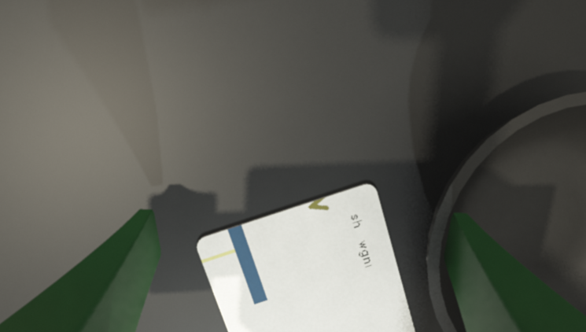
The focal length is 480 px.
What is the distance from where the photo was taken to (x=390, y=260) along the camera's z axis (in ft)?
0.48

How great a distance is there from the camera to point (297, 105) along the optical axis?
0.13 meters

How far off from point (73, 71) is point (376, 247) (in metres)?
0.10

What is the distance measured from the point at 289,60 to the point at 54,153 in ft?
0.22

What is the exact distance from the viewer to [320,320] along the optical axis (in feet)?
0.48

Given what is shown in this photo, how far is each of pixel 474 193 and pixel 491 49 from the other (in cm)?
4.1

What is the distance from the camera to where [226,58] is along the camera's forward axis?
128mm

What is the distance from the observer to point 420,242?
14.6 centimetres

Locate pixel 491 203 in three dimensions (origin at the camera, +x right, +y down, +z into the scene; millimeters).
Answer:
(58, 11, 141)

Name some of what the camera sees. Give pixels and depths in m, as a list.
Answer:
- card (311, 277): 0.144 m
- bowl (547, 206): 0.144 m

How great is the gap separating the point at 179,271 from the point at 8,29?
0.08 metres

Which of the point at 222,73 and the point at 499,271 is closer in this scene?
the point at 499,271

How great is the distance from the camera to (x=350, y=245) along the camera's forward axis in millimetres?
143

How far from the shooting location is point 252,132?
5.24 inches

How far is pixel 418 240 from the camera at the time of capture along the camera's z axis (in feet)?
0.48

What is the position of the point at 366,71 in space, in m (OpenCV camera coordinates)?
(0.020, -0.026, 0.133)

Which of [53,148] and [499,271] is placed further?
[53,148]
